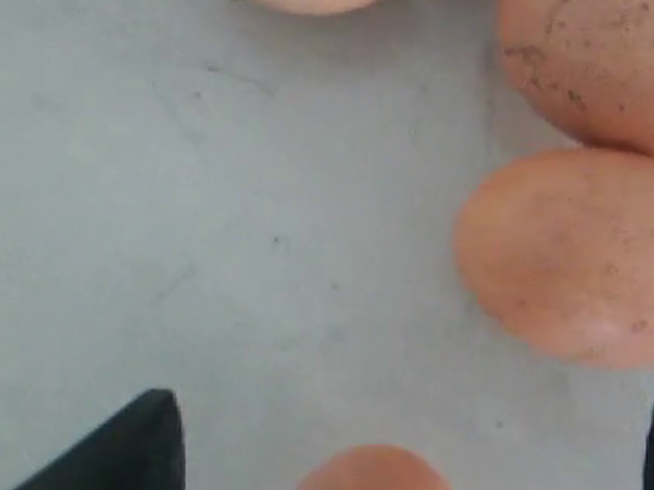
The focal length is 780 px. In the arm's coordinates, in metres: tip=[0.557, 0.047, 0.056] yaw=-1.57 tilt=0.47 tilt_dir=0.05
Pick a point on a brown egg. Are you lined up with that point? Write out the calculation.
Brown egg: pixel (637, 48)
Where the gripper would land: (422, 401)
Gap right in the picture ≈ 0.037 m
Gap up in the picture ≈ 0.068 m
Picture right, in the arm's axes = (cos(yaw), sin(yaw)) = (cos(-1.57), sin(-1.57)) = (0.001, -1.000)
Picture up, in the arm's axes = (-sin(yaw), cos(yaw)) = (1.000, 0.001)
Move = gap right × picture right + gap up × picture up = 0.037 × (0.001, -1.000) + 0.068 × (1.000, 0.001) = (0.068, -0.037) m
Goal = tip + move = (0.557, 0.047) + (0.068, -0.037) = (0.625, 0.010) m
Distance to move = √(0.068² + (-0.037)²) = 0.077 m
Lined up (within 0.02 m)? 0.077 ≥ 0.02, so no
